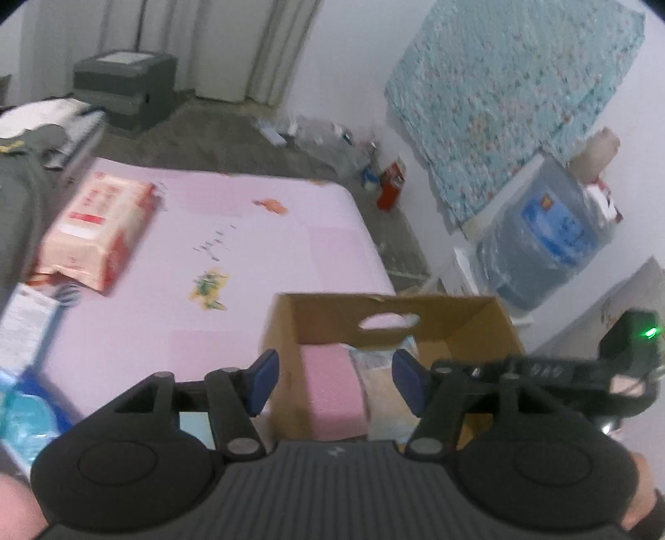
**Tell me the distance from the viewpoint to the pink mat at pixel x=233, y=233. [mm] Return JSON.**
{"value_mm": 440}

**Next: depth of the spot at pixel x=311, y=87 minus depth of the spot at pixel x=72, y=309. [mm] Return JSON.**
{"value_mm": 1401}

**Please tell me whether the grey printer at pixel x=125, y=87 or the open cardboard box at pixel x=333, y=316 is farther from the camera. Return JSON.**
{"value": "grey printer"}

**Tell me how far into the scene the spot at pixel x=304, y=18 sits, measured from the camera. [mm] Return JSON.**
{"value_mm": 1387}

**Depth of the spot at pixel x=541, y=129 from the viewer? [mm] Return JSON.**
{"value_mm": 764}

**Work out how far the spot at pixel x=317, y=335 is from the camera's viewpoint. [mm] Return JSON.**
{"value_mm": 327}

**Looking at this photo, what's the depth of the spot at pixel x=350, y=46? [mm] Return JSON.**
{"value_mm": 1431}

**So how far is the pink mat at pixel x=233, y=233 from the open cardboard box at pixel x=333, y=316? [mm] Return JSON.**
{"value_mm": 228}

